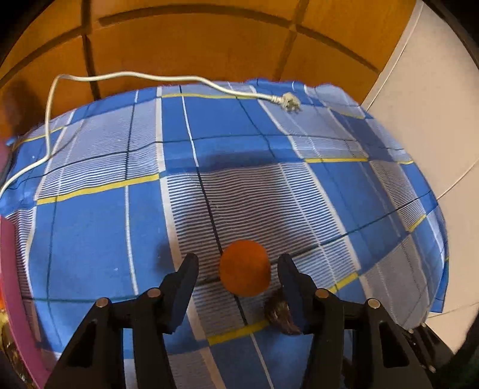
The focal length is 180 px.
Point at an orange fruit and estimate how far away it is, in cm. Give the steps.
Position in the image: (245, 268)
Opposite edges: (218, 268), (270, 268)
Apparent span = 270 − 218 = 52 px
Physical span ≈ 3.5 cm
Depth = focal length × physical span / apparent span = 180 × 3.5 / 52 = 12.1 cm
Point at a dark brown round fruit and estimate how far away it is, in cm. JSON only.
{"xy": [280, 317], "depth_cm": 11.4}
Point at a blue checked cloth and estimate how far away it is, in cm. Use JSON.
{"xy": [90, 239], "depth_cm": 12.5}
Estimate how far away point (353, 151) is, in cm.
27.8
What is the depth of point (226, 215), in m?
0.167
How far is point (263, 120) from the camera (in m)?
0.255
